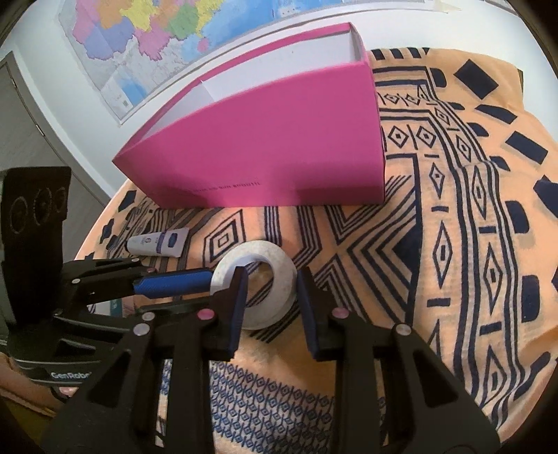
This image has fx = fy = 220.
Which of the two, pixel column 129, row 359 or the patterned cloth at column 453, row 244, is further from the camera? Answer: I think the patterned cloth at column 453, row 244.
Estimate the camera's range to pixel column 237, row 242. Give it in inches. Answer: About 7.2 inches.
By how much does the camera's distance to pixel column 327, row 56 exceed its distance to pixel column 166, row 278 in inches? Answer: Around 4.3 inches deeper.
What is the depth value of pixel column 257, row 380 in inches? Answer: The camera is 4.1 inches from pixel column 257, row 380.
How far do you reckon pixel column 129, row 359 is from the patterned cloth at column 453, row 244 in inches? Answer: Somewhere around 7.0 inches.
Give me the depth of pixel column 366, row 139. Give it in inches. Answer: Maybe 4.2 inches.
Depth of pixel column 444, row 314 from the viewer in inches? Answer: Close to 3.2 inches.
